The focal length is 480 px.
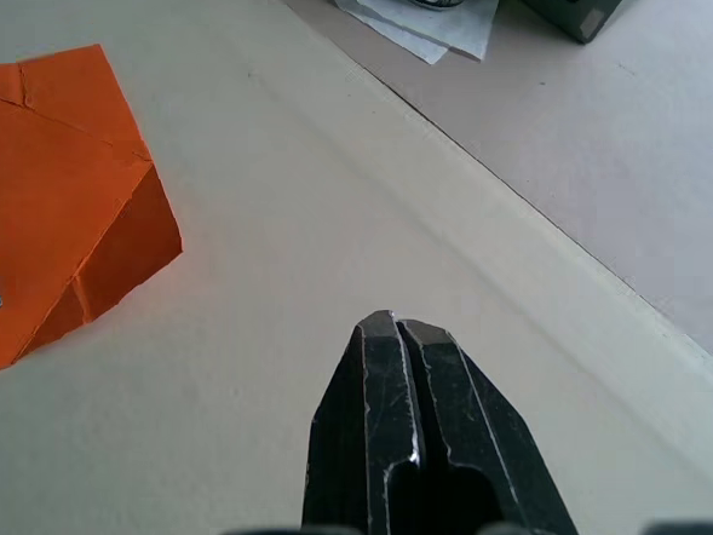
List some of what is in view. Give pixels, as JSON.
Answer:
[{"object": "paper", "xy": [62, 190]}]

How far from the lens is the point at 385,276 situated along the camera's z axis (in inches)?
8.21

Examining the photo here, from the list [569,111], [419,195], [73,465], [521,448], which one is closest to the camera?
[521,448]

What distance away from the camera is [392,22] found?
280mm

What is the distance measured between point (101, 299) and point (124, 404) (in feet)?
0.136

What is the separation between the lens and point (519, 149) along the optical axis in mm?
261

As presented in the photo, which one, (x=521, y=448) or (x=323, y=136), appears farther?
(x=323, y=136)

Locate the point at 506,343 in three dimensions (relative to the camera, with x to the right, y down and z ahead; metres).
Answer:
(0.066, 0.033, 0.208)

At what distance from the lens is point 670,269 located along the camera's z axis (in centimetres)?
24.5

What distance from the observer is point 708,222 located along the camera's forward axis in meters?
0.267

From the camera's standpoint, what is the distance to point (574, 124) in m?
0.279

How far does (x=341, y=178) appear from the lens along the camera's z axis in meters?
0.227

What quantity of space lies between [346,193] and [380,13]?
5.06 inches

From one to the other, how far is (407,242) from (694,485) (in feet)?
0.533

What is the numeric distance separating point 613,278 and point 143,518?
0.750 ft

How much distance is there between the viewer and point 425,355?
7.5 cm

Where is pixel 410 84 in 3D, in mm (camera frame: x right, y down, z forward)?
(31, -102, 265)

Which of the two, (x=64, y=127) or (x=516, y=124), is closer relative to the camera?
(x=64, y=127)
